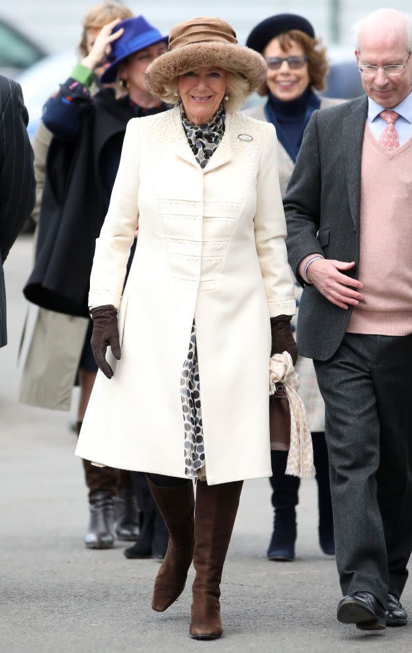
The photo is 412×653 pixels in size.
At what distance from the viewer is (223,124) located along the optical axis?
31.5 ft

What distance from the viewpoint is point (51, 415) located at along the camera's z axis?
21.0 m

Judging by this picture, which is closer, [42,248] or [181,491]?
[181,491]

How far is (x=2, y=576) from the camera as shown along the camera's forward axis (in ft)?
37.0

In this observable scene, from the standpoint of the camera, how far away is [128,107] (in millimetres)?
12562

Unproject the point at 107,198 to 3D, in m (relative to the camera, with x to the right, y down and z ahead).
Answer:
(-0.45, -0.58, 12.66)

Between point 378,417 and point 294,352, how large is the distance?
1.18 ft

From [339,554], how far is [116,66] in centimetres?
387

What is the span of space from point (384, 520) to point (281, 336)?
0.80m

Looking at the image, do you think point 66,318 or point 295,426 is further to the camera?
point 66,318

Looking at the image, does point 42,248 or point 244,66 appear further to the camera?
point 42,248

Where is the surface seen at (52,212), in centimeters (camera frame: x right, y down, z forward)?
(-71, -53, 1287)

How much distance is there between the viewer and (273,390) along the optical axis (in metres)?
9.32

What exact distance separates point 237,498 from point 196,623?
490 millimetres

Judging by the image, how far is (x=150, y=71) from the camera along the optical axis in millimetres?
9437

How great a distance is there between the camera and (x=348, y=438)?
30.8 feet

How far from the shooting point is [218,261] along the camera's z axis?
30.4ft

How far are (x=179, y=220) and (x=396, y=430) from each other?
1.06m

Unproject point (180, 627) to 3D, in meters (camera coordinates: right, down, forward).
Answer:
(-0.09, 1.02, 9.48)

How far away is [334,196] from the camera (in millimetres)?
9640

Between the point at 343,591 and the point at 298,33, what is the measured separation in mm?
4203
